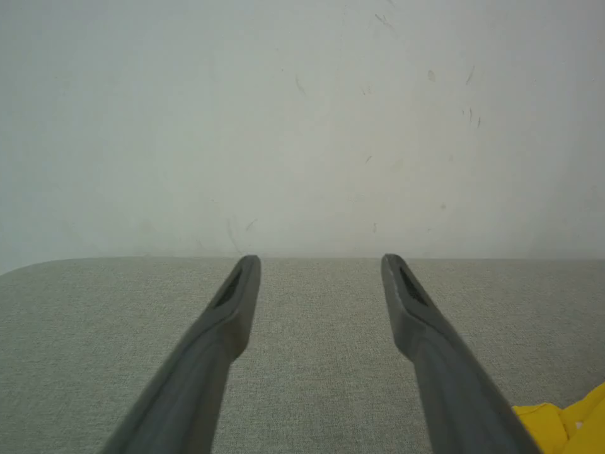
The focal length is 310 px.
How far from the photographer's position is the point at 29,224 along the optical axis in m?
0.586

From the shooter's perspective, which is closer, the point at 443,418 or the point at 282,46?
the point at 443,418

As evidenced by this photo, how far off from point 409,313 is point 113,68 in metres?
0.573

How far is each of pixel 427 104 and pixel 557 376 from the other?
1.377 ft

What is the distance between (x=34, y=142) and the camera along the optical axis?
52.9 cm

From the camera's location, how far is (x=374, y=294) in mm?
350

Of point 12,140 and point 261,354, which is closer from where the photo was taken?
point 261,354

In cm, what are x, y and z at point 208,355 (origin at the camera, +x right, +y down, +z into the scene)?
(-2.1, 2.9, 7.1)

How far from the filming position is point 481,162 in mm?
523

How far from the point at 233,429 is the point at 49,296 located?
0.961ft

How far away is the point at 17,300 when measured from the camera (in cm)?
36.0

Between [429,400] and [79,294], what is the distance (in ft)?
1.347

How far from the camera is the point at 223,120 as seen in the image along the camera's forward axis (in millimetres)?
511

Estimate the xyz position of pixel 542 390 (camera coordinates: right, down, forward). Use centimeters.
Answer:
(19.7, 13.5, 22.3)

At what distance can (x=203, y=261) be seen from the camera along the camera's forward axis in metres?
0.431

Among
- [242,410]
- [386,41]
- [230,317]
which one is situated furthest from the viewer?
[386,41]

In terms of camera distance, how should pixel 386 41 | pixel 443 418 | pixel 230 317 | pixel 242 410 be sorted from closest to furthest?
pixel 443 418, pixel 230 317, pixel 242 410, pixel 386 41

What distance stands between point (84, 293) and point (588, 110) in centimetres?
80.9

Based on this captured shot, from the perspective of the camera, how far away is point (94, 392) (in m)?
0.236

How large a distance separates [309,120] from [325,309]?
12.54 inches

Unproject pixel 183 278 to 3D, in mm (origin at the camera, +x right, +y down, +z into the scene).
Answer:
(-145, 63, 387)

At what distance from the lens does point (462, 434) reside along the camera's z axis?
0.173ft
